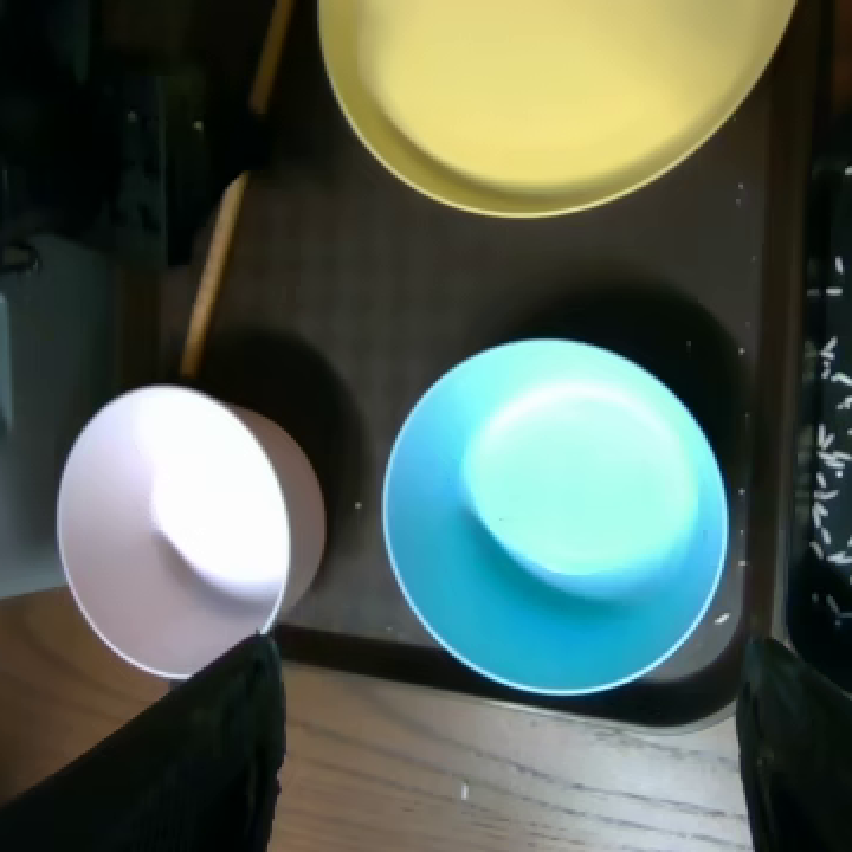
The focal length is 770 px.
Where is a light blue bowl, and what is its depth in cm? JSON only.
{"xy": [552, 486], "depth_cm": 29.9}
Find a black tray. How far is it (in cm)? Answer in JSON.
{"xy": [384, 282], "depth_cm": 32.5}
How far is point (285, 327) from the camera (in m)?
0.34
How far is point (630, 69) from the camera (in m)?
0.28
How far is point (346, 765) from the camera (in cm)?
34.7
